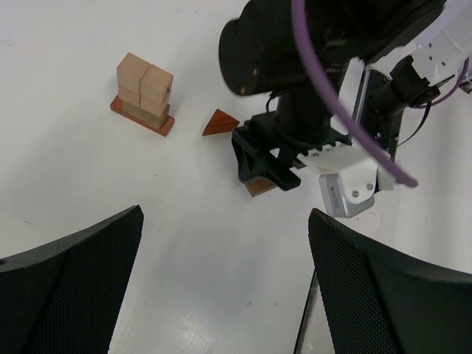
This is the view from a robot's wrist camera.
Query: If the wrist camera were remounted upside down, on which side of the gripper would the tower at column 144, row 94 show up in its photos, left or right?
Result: right
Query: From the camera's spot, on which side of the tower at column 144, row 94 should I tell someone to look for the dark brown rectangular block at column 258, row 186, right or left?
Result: right
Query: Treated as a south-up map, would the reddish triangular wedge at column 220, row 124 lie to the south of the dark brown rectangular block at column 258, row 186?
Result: yes
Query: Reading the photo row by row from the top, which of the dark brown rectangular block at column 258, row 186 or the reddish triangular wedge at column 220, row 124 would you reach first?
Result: the reddish triangular wedge
